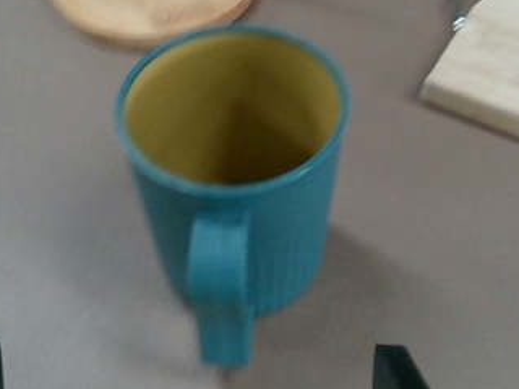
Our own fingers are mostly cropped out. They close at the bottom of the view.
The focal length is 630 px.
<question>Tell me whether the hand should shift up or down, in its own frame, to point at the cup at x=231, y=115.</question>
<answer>up</answer>
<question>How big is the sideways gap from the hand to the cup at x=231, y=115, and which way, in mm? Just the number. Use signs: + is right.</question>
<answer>+12</answer>
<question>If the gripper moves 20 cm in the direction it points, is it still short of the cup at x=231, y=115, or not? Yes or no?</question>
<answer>no</answer>
